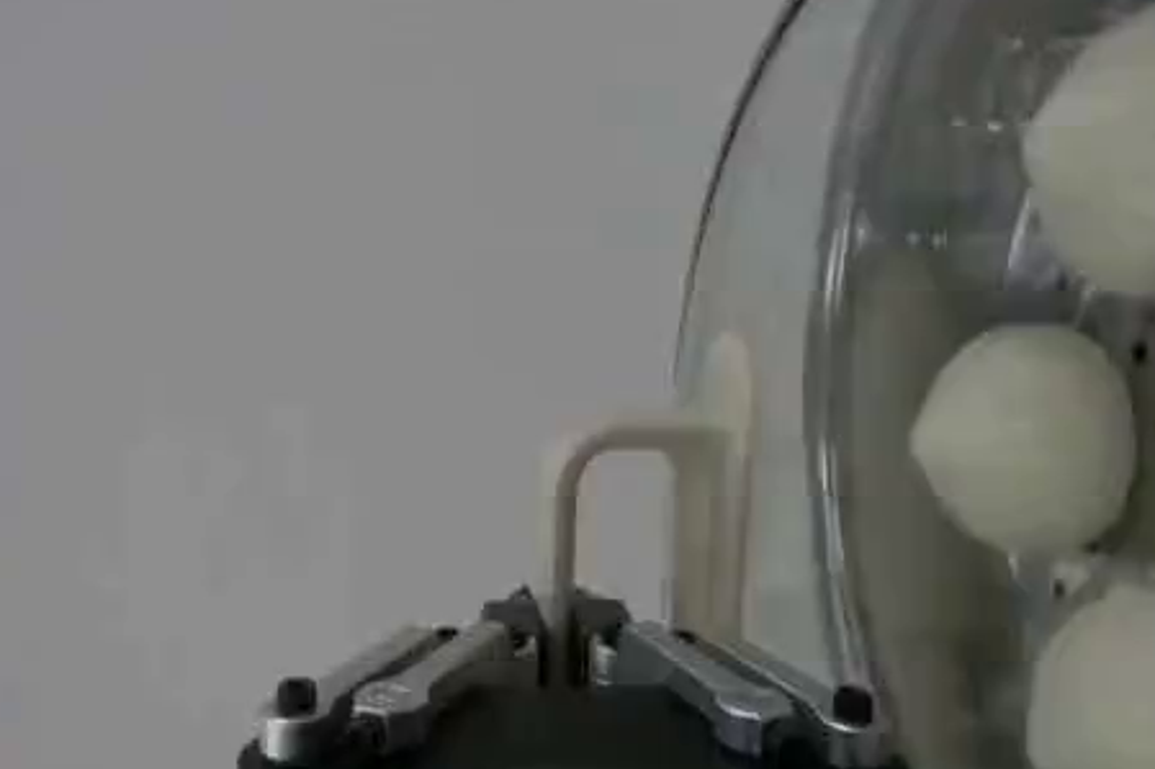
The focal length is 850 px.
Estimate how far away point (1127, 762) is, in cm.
19.6
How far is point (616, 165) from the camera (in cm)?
51.1
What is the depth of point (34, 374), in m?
0.516
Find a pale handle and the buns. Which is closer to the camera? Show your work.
Pale handle: pixel (631, 500), depth: about 53.3 cm
Buns: pixel (1019, 438), depth: about 25.6 cm
Compare the depths: 25.6 < 53.3
Closer: buns
